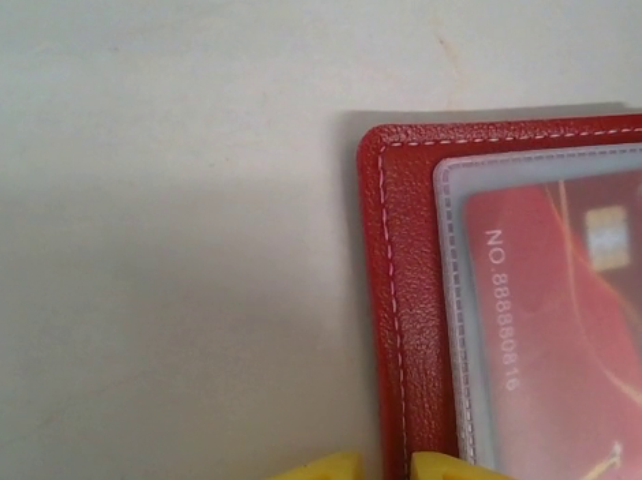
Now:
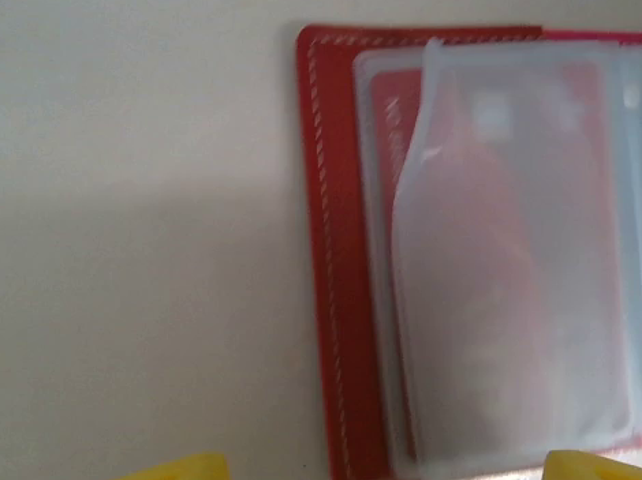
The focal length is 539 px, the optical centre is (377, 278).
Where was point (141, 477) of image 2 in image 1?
on the gripper
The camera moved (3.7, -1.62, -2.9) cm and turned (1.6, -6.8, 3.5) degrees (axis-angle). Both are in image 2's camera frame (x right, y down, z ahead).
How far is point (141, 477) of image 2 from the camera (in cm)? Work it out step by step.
Same point in image 1: it moves with the camera, so can't triangulate
Depth: about 8.0 cm
